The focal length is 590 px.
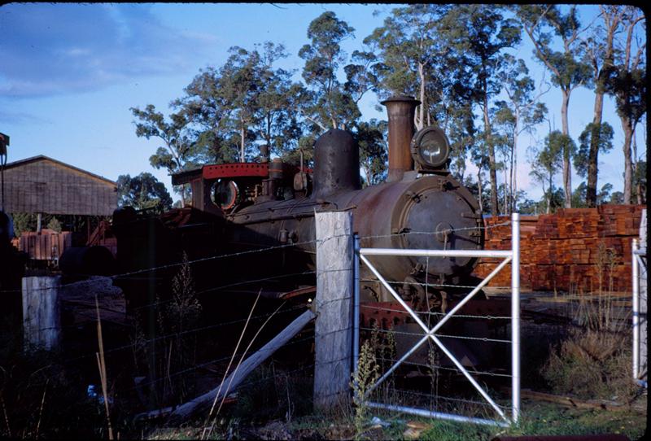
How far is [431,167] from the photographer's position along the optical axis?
7.06 m

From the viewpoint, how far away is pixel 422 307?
6.34 m

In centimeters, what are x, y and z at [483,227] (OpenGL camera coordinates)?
(182, -8, -678)

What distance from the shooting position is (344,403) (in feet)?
15.4

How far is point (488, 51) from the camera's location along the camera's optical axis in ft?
105

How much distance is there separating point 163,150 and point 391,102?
31759 mm

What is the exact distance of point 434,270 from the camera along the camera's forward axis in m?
6.55

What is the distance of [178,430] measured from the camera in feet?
12.7

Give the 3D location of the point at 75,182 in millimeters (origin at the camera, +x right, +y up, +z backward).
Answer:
(-14315, 2165, -33656)

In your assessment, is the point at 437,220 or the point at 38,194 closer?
the point at 437,220

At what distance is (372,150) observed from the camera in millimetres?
31875

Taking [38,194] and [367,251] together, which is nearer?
[367,251]

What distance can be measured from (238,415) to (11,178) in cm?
3141

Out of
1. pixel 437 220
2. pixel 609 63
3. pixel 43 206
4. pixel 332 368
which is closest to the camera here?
pixel 332 368

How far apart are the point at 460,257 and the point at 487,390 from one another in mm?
1513

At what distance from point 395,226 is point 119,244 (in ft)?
18.1

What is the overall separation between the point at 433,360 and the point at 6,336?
11.8 feet

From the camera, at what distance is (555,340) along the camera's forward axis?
765cm

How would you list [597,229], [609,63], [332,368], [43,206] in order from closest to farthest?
[332,368], [597,229], [609,63], [43,206]

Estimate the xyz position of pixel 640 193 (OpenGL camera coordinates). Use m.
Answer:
(12.91, 1.12, -24.08)

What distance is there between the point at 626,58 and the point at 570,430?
2725 cm

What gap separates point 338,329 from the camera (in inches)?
189
